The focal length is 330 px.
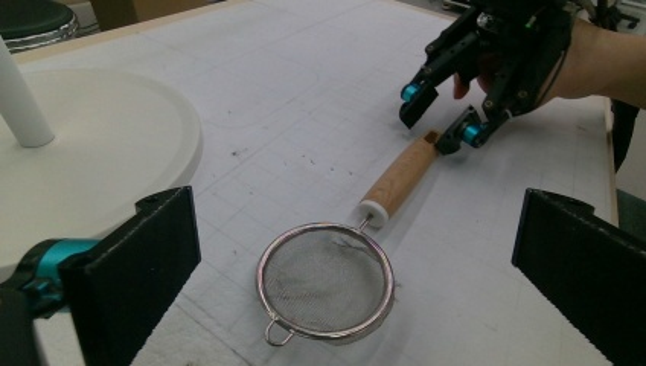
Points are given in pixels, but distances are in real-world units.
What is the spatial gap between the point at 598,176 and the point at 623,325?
29.3 centimetres

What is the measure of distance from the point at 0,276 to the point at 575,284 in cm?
23.0

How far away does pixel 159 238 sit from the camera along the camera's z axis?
0.075 meters

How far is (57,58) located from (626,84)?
52.9 cm

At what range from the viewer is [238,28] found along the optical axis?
0.442 m

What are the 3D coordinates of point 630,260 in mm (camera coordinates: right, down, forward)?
(59, 15, 63)

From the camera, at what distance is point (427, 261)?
7.94 inches

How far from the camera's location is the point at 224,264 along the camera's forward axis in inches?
7.22

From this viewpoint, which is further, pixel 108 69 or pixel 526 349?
pixel 108 69

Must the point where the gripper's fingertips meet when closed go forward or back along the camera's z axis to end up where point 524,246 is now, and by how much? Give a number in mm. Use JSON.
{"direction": "back", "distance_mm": 22}

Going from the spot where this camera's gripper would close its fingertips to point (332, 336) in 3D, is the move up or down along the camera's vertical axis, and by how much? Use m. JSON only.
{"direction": "down", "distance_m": 0.067}

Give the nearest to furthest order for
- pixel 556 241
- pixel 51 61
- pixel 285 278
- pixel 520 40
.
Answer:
1. pixel 556 241
2. pixel 285 278
3. pixel 520 40
4. pixel 51 61

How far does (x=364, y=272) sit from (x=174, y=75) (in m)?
0.273

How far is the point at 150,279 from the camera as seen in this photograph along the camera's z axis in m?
0.071

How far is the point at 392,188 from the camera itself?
8.68 inches

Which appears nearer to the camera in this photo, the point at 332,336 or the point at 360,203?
the point at 332,336

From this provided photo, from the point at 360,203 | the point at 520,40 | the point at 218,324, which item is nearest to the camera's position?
the point at 218,324

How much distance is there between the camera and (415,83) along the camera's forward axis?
29.0 cm

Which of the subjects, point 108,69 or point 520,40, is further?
point 108,69

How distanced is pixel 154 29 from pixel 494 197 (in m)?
0.424

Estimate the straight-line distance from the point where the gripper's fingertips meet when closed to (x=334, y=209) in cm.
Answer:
11.1

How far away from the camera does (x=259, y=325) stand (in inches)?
6.36

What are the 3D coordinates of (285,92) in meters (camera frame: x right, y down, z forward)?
(-0.038, -0.091, 0.331)

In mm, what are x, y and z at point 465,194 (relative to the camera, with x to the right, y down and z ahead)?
(108, 8, 251)

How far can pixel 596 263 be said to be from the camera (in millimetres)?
70

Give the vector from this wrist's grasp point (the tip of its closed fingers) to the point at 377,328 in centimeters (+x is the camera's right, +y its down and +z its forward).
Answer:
(1.8, 6.6, 5.4)

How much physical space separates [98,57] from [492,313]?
41.6cm
